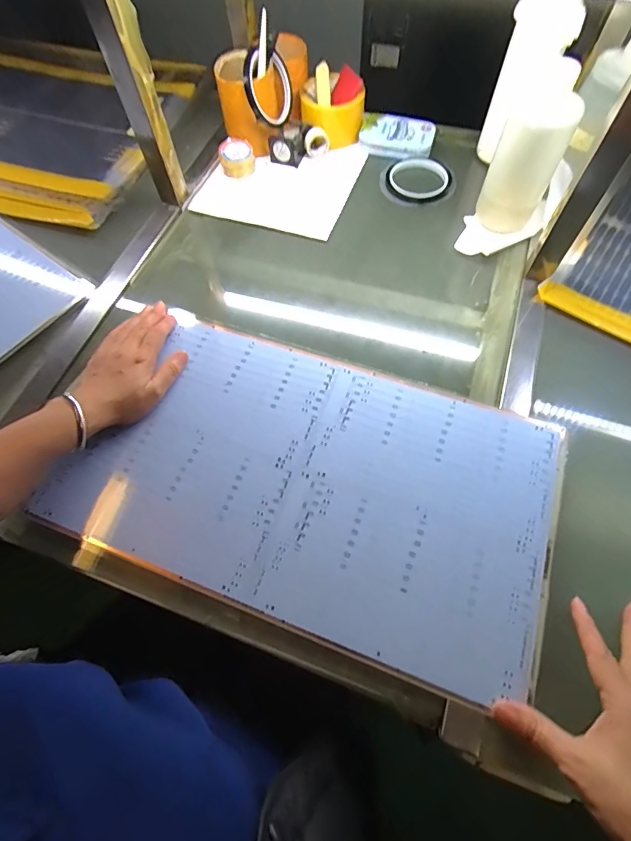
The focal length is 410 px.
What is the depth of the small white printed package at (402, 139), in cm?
60.6
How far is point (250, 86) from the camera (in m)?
0.54
